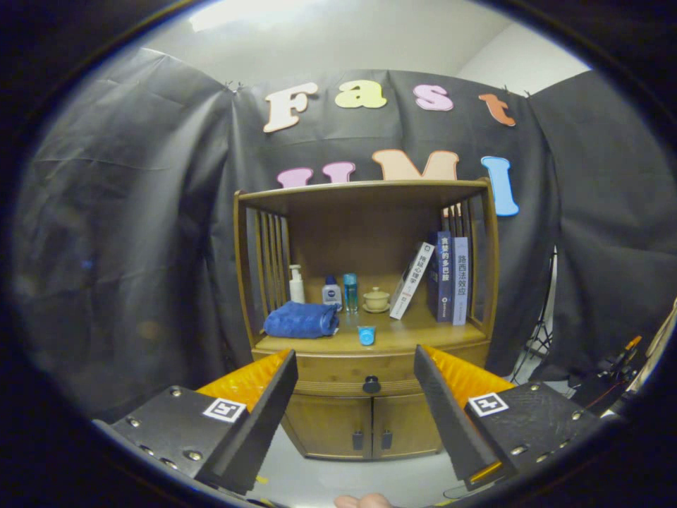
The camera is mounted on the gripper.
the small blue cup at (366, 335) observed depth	0.461 m
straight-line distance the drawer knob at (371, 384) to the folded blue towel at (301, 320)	0.231 m
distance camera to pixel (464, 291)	0.497 m
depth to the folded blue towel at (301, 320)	0.517 m
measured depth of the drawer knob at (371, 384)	0.398 m
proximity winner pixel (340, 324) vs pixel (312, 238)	pixel (340, 324)
